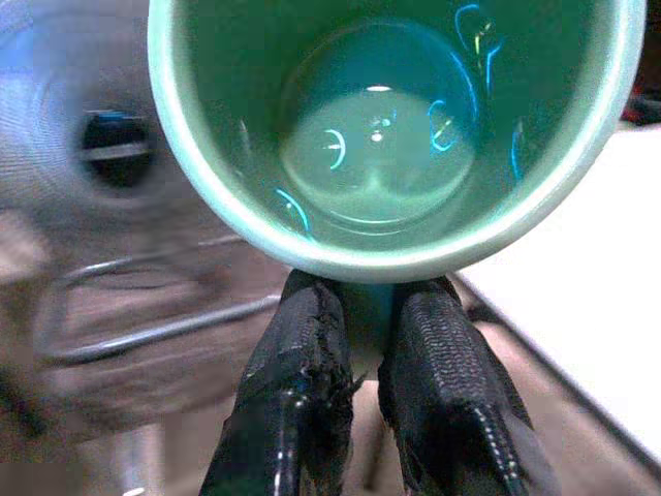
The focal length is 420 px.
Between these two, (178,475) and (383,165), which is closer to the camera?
(383,165)

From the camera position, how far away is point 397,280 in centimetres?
6.9

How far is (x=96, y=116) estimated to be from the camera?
0.479m

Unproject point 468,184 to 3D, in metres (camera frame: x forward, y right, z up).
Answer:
(0.109, 0.036, 0.015)

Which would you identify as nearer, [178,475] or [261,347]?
[261,347]

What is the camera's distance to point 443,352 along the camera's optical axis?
61mm

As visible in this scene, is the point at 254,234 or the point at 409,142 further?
the point at 409,142

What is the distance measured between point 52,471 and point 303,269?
108.2cm

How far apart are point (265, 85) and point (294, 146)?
18 mm

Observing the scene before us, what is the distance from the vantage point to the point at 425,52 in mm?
117

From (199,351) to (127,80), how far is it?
377mm

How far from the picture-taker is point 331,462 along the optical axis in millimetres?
63

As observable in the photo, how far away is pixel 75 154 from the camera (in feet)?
1.610

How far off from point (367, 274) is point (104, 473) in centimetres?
103.7

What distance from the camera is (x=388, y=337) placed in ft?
0.266

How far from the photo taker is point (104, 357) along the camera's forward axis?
59.6 centimetres

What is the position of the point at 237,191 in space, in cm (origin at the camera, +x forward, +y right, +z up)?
(7.4, -1.7, 0.9)

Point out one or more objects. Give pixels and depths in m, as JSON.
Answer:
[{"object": "cup", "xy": [391, 133], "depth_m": 0.120}]
